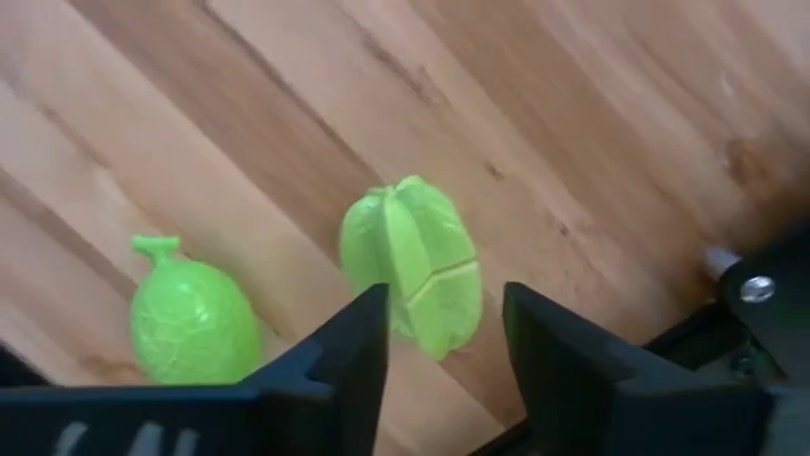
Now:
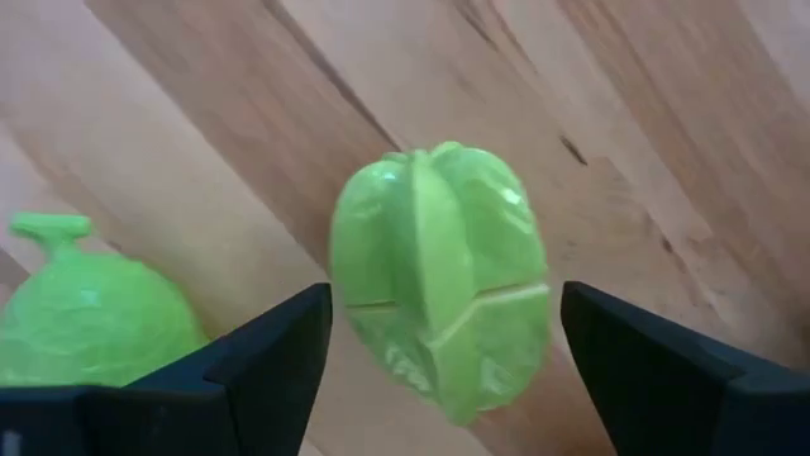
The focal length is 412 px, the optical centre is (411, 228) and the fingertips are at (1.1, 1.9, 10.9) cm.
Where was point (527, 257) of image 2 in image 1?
[463, 248]
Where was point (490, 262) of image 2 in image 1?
[439, 252]
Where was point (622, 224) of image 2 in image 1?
[531, 217]
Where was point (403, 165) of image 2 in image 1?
[379, 197]
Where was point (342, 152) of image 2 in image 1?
[340, 182]
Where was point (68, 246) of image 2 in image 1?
[166, 256]
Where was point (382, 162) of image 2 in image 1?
[367, 196]
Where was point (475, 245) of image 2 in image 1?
[428, 243]
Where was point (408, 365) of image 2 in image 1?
[398, 321]
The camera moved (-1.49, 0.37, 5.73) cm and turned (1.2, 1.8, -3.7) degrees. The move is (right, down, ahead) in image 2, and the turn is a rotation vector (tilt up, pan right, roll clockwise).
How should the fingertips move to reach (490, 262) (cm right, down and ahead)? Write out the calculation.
Match in image 1: (439, 252)
Lens distortion: small
Corrected for the turn = (439, 252) rotated by (-1.2, -1.8, 3.7) degrees = (424, 262)
Parallax in x = 424 - 490 = -66 px
Pixels from centre = 424 - 411 = 13 px
Depth = (focal length · move right - pixels from centre · move ahead) / parallax = (412 · (-1.49) - 13 · 5.73) / (-66) = (-613.88 - 74.49) / (-66) = -688.37 / (-66) = 10.4 cm
Right of the camera = (x - centre x) · depth / focal length = (490 - 411) · 10.4 / 412 = 2.0 cm
Down from the camera = (y - centre y) · depth / focal length = (262 - 228) · 10.4 / 412 = 0.9 cm
Offset = (right, down, depth) - fingertips = (2.0, 0.9, 10.4) - (1.1, 1.9, 10.9) = (0.9, -1.0, -0.5) cm
Would closing now pinch that exact spot? maybe
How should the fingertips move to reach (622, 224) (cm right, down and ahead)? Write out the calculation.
Match in image 1: (531, 217)
Lens distortion: small
Corrected for the turn = (531, 217) rotated by (-1.2, -1.8, 3.7) degrees = (517, 233)
Parallax in x = 517 - 622 = -105 px
Pixels from centre = 517 - 411 = 106 px
Depth = (focal length · move right - pixels from centre · move ahead) / parallax = (412 · (-1.49) - 106 · 5.73) / (-105) = (-613.88 - 607.38) / (-105) = -1221.26 / (-105) = 11.6 cm
Right of the camera = (x - centre x) · depth / focal length = (622 - 411) · 11.6 / 412 = 5.9 cm
Down from the camera = (y - centre y) · depth / focal length = (224 - 228) · 11.6 / 412 = -0.1 cm
Offset = (right, down, depth) - fingertips = (5.9, -0.1, 11.6) - (1.1, 1.9, 10.9) = (4.8, -2.0, 0.7) cm
Would closing now pinch that exact spot? maybe
